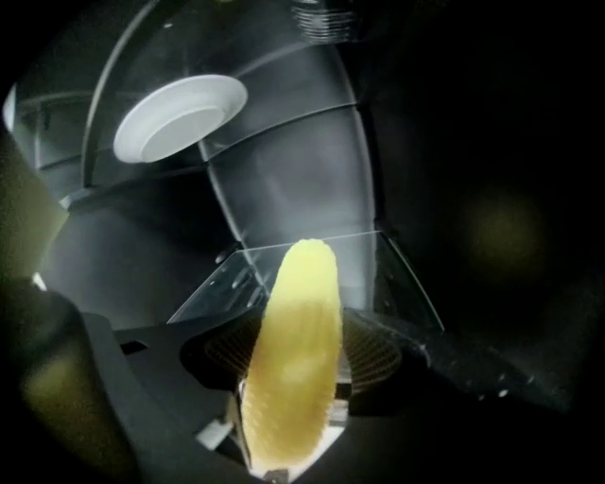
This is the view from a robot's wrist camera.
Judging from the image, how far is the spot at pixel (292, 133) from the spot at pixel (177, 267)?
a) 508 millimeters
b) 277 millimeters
b) 277 millimeters
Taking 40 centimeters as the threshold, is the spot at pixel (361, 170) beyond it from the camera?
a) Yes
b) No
b) No
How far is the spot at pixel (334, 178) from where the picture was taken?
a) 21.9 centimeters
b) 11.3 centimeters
a) 21.9 centimeters
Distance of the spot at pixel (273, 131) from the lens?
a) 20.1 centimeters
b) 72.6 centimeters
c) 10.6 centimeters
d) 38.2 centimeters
a) 20.1 centimeters
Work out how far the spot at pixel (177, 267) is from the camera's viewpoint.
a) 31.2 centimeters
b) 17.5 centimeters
b) 17.5 centimeters
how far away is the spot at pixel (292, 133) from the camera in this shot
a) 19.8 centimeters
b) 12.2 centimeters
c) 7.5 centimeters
a) 19.8 centimeters
